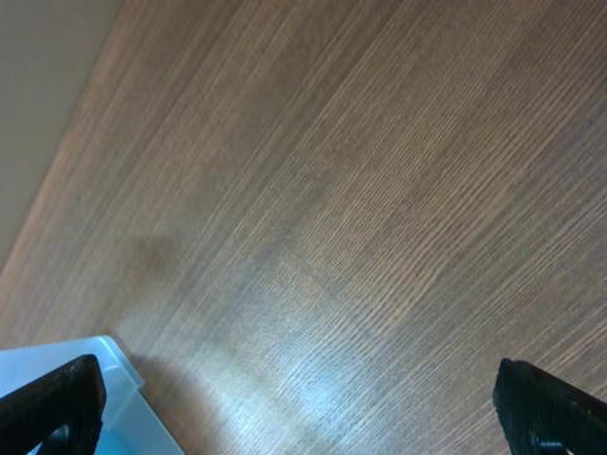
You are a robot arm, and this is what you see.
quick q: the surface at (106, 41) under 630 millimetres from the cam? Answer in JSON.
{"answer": true}
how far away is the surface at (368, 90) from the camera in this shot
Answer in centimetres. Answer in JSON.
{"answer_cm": 29.2}
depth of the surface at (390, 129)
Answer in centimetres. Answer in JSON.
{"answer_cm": 28.5}
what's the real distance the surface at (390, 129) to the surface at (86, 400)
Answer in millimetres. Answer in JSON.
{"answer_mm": 248}
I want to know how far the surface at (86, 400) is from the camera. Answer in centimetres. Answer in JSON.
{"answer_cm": 8.8}
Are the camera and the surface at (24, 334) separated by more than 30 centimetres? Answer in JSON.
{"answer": true}
